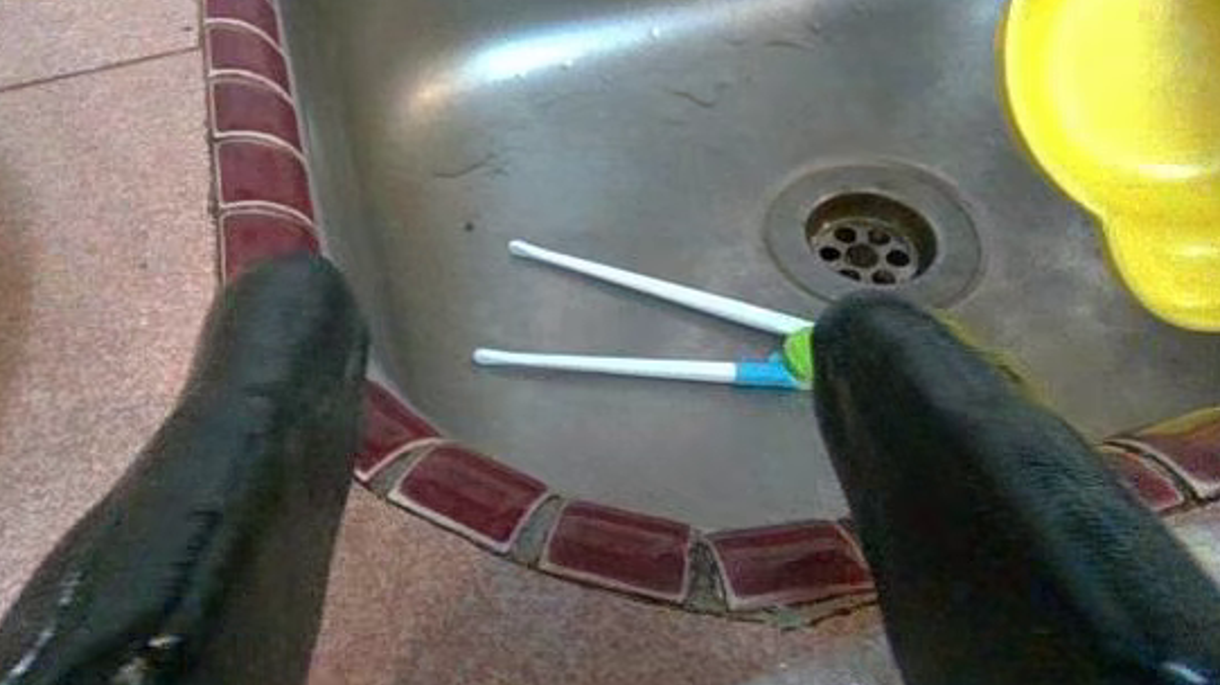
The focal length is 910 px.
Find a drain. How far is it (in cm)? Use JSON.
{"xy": [869, 224], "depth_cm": 37.1}
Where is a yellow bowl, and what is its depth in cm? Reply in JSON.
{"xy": [1124, 28], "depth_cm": 24.9}
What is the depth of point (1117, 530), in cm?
6.3
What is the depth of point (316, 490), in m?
0.08
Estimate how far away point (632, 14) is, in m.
0.42
